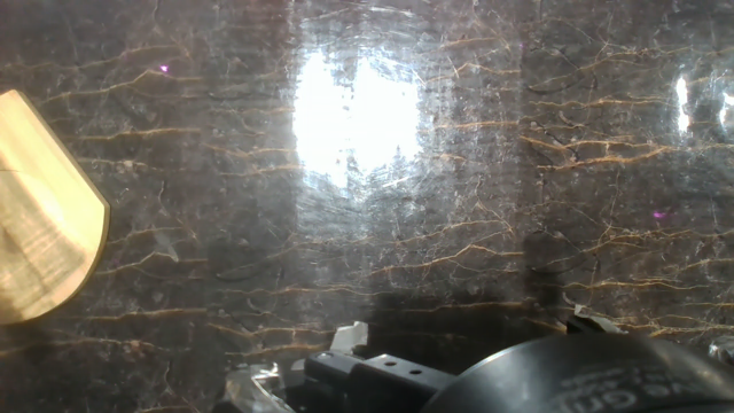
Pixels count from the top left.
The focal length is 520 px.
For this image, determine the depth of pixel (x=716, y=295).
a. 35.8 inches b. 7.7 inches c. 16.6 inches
c
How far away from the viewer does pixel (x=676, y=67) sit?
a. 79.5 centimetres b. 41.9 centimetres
b
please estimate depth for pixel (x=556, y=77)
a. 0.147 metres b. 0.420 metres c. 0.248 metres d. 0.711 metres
b
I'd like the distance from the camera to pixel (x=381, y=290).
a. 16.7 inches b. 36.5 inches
a
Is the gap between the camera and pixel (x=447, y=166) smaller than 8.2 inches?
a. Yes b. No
b
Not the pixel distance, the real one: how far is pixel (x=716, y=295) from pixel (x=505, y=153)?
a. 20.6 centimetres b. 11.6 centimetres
a
